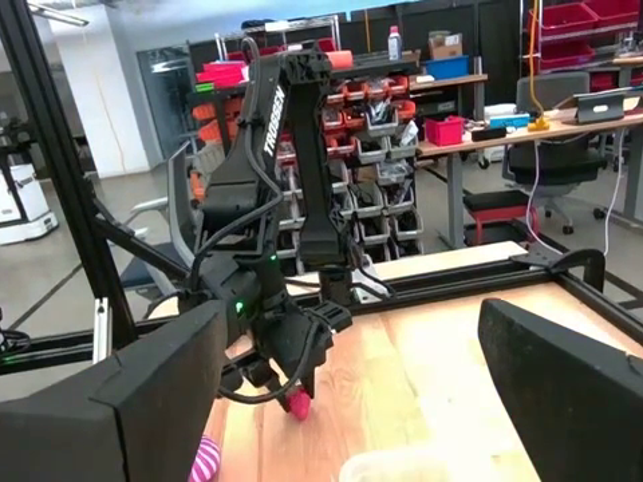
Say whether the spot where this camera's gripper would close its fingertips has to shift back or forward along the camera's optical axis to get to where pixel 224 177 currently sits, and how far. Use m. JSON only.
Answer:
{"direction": "forward", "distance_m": 0.331}

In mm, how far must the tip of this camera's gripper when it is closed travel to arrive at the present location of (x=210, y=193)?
353

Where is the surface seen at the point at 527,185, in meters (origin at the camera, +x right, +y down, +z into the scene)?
(1.279, -0.347, 2.725)

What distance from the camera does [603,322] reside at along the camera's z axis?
24.03 inches

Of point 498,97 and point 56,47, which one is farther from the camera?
point 56,47

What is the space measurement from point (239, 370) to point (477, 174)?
13.319 ft

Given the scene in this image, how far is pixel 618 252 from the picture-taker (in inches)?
99.51

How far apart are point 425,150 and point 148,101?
13.703 feet

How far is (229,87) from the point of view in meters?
2.444

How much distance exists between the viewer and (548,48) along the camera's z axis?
169.29 inches

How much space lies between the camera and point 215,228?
0.432 metres

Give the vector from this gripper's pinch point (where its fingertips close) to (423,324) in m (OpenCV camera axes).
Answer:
(0.149, 0.109, 0.558)

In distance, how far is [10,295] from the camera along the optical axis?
10.302 ft

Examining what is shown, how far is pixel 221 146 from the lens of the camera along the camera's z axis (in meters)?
2.594

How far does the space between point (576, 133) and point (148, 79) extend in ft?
15.349

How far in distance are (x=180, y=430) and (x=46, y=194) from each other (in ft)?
17.257

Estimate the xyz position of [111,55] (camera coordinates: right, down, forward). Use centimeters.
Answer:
(-250.4, -221.5, 507.6)

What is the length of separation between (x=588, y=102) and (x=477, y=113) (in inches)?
82.21

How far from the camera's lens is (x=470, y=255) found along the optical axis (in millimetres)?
850

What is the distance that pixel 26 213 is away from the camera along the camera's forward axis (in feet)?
13.459

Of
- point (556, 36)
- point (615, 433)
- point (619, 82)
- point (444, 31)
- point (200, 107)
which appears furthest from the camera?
point (444, 31)

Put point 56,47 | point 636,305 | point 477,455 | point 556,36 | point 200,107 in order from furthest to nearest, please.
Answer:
point 56,47
point 556,36
point 200,107
point 636,305
point 477,455

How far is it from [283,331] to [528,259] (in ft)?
1.688

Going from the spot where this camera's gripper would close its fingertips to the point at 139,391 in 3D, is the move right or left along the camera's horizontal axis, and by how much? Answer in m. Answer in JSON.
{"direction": "left", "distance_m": 0.035}

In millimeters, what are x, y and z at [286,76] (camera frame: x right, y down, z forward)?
(-43, -196, 517)

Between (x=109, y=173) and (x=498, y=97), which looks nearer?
(x=498, y=97)

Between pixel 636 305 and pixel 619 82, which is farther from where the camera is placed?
pixel 619 82
